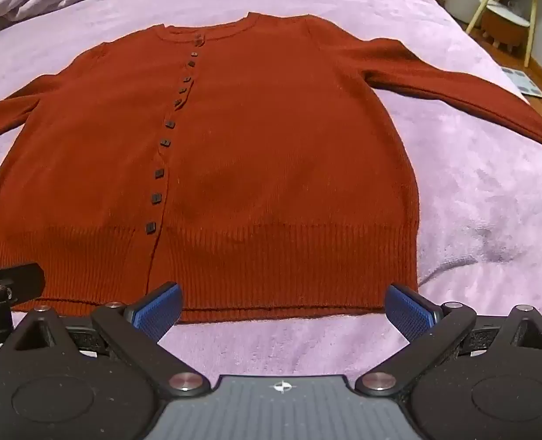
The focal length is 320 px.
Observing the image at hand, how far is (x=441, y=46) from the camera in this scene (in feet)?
1.52

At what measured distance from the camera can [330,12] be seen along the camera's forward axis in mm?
527

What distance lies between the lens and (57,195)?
0.29 meters

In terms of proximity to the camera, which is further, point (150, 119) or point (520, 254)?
point (150, 119)

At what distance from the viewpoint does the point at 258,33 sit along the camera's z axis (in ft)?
1.52

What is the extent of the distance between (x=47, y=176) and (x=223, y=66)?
267 mm

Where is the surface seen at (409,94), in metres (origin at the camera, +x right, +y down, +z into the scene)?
(0.177, -0.160, 0.367)

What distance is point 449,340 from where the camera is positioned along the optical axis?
6.6 cm

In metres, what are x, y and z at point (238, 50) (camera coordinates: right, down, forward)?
(-0.049, -0.249, 0.431)

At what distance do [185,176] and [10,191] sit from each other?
0.23 meters

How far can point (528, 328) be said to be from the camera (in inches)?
2.71

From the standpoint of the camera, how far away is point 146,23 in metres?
0.53

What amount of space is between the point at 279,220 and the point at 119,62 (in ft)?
1.25

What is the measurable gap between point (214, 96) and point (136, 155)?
0.12 metres

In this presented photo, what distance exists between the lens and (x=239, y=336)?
22.7cm

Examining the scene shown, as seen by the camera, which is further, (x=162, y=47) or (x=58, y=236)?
(x=162, y=47)
